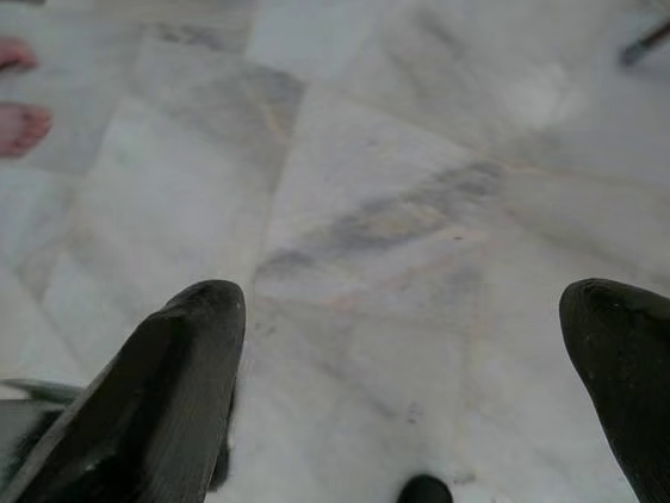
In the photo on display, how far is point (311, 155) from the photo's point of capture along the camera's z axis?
2.484 feet

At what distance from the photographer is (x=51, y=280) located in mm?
779

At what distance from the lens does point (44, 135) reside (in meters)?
0.848

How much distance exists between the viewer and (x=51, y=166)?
83.1 cm

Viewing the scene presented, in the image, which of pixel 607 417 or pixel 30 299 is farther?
pixel 30 299

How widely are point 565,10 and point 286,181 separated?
22.62 inches

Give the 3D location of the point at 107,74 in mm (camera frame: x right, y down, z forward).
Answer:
(-397, -309, 842)

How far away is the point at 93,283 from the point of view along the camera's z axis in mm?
760

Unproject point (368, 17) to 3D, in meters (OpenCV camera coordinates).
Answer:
(0.056, -0.394, 0.816)

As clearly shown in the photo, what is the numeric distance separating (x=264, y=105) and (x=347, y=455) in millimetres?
551

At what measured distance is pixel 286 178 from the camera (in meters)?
0.747

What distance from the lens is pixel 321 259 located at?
2.291 ft

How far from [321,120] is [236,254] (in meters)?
0.253

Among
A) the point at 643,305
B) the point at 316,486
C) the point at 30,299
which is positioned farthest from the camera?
the point at 30,299

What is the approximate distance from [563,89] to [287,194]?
489mm

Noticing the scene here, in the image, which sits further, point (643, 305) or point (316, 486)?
point (316, 486)

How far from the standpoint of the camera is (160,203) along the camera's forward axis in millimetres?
775

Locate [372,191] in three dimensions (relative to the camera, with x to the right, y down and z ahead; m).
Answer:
(0.056, -0.091, 0.733)

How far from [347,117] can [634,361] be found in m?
0.738

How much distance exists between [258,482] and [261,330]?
0.201 m

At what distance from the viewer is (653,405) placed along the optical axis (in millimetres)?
72

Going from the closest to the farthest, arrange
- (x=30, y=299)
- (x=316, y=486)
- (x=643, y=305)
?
(x=643, y=305) < (x=316, y=486) < (x=30, y=299)
